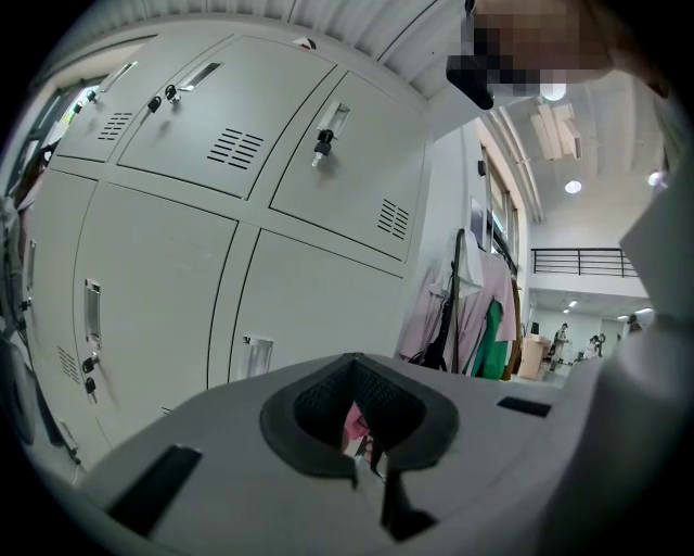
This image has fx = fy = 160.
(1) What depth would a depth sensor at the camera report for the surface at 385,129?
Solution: Its depth is about 0.29 m.
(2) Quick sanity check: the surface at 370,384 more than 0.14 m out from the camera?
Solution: No.
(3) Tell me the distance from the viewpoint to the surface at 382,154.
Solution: About 0.28 m.
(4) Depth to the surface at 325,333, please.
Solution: That's 0.25 m.
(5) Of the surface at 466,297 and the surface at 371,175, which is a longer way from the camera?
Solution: The surface at 466,297 is farther.
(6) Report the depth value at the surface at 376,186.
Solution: The surface at 376,186 sits about 0.28 m away.
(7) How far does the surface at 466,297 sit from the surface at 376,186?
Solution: They're about 0.85 m apart.
